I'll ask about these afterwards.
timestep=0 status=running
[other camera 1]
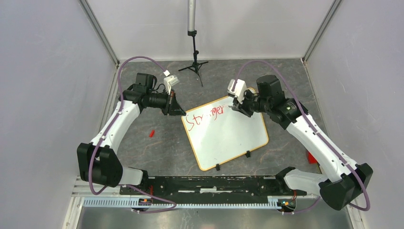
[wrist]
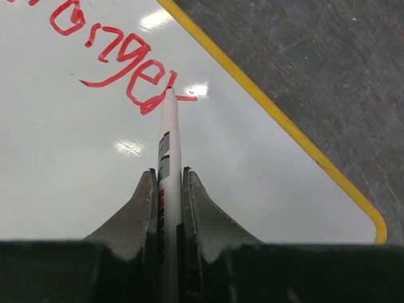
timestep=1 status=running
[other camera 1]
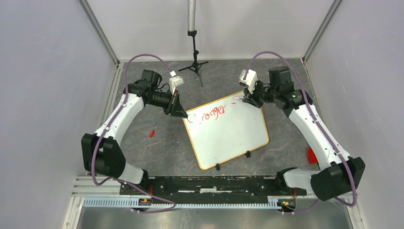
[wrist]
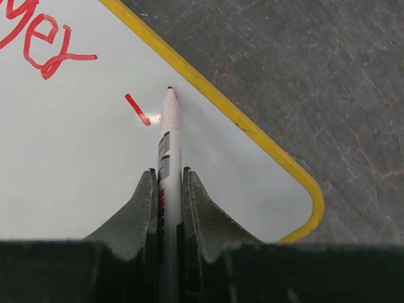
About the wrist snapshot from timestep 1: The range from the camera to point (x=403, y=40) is 46.5 cm.
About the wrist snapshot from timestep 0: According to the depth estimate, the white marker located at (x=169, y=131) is 15.1 cm from the camera.
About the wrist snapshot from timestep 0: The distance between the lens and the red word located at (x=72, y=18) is 20.7 cm.
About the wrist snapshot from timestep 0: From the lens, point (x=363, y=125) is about 46.9 cm away.
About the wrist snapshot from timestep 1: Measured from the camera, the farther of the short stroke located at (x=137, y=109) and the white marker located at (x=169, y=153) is the short stroke.
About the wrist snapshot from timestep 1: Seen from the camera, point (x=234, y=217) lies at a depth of 21.7 cm.
